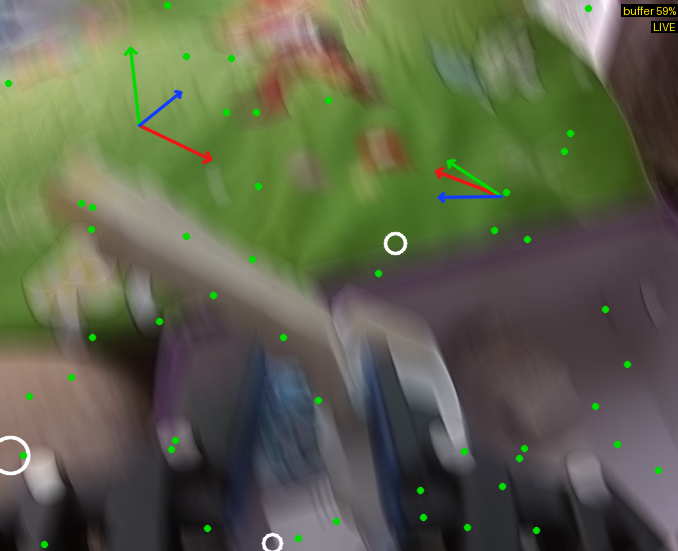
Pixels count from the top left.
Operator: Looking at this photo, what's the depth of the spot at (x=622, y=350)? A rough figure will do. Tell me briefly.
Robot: About 0.30m.
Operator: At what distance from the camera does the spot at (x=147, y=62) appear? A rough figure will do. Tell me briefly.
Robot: 0.41m.
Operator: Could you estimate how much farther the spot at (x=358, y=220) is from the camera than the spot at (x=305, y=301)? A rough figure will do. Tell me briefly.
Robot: Roughly 0.14m farther from the camera.
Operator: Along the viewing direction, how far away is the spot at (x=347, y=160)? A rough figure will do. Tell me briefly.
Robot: Approximately 0.28m.
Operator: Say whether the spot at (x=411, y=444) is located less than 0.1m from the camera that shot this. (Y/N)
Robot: Y.
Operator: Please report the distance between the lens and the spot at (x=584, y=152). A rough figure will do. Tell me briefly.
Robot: Roughly 0.27m from the viewpoint.
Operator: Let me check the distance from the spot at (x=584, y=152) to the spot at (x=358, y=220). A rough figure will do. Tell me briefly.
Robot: Best guess: 0.16m.
